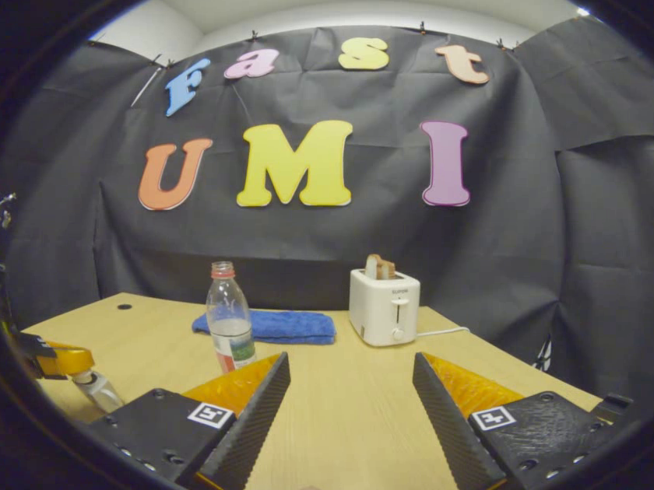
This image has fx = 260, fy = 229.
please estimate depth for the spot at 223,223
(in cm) 73.9 cm.
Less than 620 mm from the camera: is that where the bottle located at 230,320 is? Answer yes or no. Yes.
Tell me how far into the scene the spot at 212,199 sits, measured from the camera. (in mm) 746 mm.
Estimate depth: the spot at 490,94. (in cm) 58.0 cm.
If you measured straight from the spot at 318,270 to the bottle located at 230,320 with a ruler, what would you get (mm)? 450 mm.
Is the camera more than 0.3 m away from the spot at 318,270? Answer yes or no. Yes.
